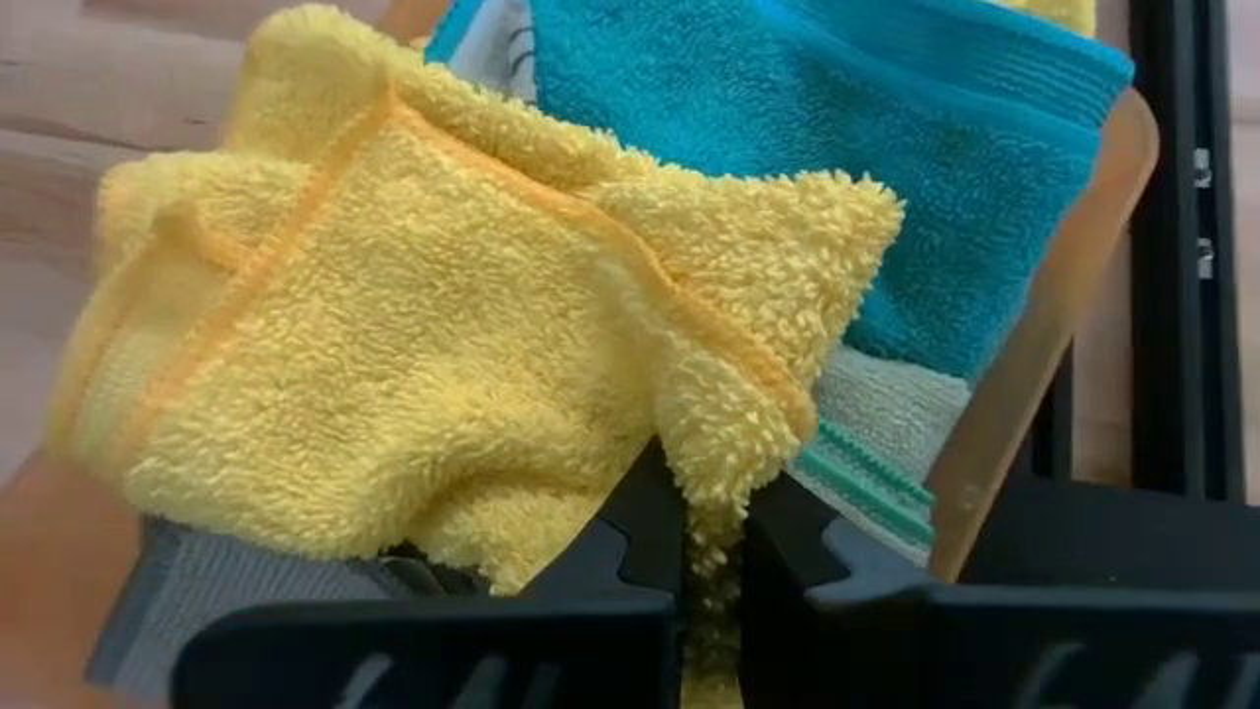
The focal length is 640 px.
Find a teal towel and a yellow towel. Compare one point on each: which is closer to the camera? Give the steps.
Teal towel: pixel (938, 95), depth ~ 14.0 cm
Yellow towel: pixel (430, 298), depth ~ 10.8 cm
Compare the depths: 10.8 < 14.0
Closer: yellow towel
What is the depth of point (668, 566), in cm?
6.4
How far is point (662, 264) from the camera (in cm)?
9.6
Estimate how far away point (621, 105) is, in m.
0.14
